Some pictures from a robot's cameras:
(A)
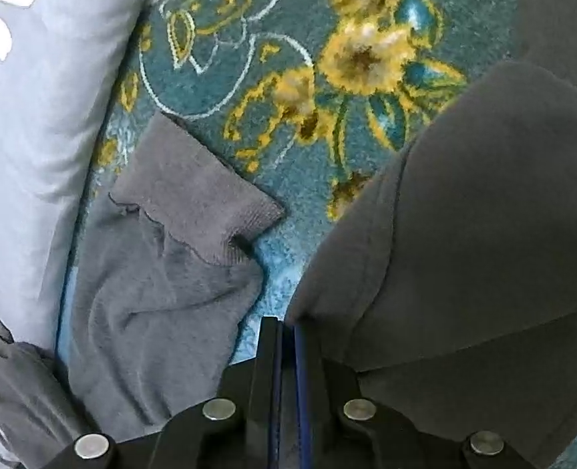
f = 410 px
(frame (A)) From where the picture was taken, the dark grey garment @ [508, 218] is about 13 cm away.
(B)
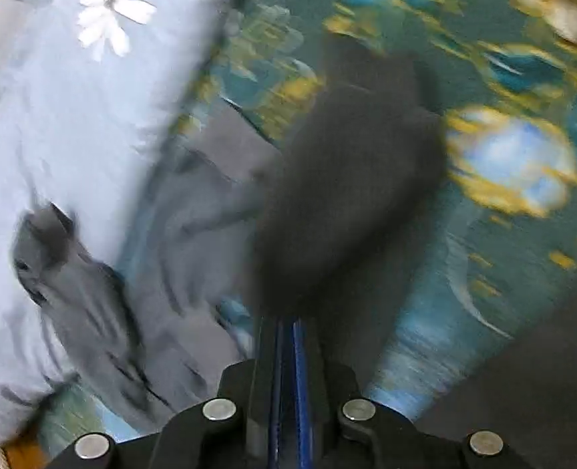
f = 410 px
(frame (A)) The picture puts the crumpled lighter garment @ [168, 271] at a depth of 24 cm.
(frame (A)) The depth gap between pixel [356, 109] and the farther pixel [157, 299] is 7 cm.
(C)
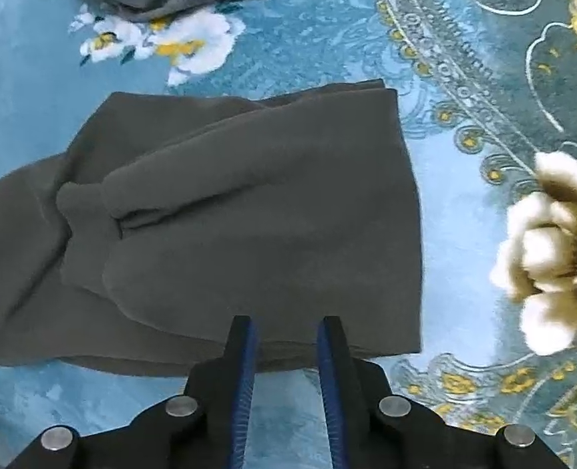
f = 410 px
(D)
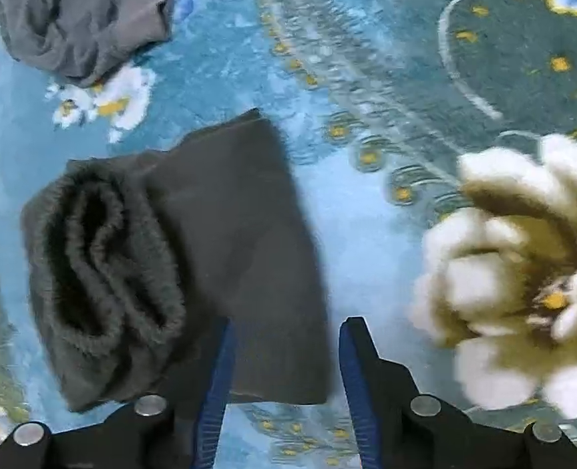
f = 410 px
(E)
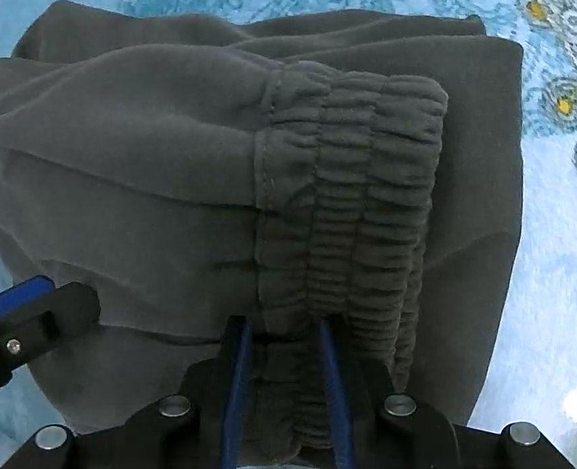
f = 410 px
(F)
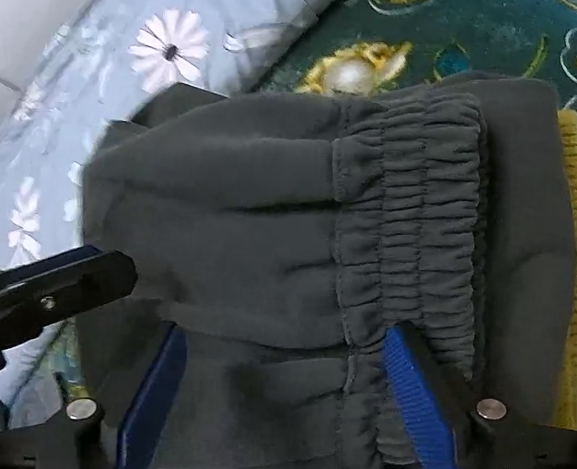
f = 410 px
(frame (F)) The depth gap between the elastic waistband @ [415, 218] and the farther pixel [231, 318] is 3 cm.
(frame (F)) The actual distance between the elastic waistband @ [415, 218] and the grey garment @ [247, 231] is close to 6 cm.
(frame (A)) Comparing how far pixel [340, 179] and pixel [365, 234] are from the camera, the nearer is pixel [365, 234].
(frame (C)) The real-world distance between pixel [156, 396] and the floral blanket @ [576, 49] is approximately 46 cm.
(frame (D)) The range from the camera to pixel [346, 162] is 25 cm.
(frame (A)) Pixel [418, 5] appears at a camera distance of 16 cm.
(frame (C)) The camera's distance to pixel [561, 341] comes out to 26 cm.
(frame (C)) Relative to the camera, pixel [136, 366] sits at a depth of 31 cm.
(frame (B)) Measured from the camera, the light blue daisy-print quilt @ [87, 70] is 53 cm away.
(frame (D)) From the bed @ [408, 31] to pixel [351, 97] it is 6 cm.
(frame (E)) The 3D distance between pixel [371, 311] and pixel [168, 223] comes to 7 cm.
